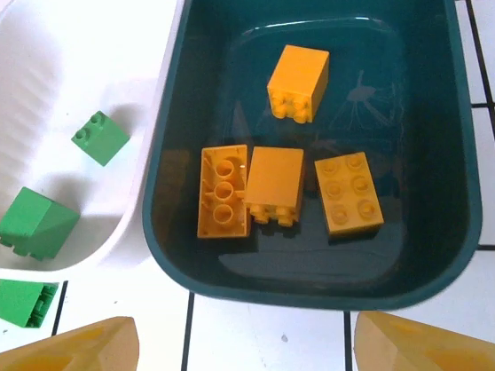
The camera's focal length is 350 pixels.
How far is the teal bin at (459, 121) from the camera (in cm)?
18.0
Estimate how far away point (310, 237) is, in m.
0.227
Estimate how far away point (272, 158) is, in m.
0.219
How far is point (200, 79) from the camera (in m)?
0.254
